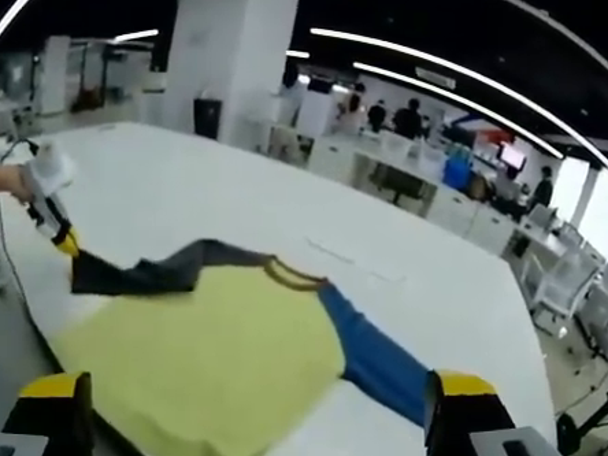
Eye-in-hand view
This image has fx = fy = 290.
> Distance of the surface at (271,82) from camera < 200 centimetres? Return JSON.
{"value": false}
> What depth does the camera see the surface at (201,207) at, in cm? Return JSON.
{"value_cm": 73.7}
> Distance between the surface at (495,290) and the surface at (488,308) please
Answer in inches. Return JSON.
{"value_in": 6.0}
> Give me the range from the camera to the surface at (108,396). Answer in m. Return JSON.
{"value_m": 0.235}
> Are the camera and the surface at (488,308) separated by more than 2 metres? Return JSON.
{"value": false}
